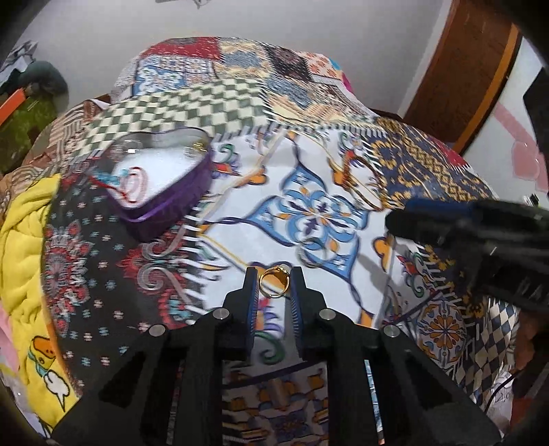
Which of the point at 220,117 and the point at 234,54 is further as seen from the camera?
the point at 234,54

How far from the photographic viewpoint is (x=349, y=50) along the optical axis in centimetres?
116.2

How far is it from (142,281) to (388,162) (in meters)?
0.274

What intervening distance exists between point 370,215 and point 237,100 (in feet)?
0.607

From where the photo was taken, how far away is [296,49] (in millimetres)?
1115

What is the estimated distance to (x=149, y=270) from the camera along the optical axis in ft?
0.374

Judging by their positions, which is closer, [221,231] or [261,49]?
[221,231]

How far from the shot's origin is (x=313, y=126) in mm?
217

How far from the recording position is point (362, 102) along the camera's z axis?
168.1cm

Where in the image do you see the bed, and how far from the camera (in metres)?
(429, 165), 0.222 metres

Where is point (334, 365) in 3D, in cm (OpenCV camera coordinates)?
(1.8, 4.6, 5.3)

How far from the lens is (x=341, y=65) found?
1292 mm

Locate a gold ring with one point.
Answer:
(275, 282)

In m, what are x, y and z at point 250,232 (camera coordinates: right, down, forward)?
(-0.017, 0.008, 0.145)

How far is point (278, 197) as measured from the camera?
17.3 centimetres

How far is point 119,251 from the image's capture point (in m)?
0.118

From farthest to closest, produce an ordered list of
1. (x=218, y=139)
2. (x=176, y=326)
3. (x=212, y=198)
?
(x=218, y=139) → (x=212, y=198) → (x=176, y=326)

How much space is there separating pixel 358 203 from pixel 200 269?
155mm

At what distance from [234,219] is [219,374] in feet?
0.355
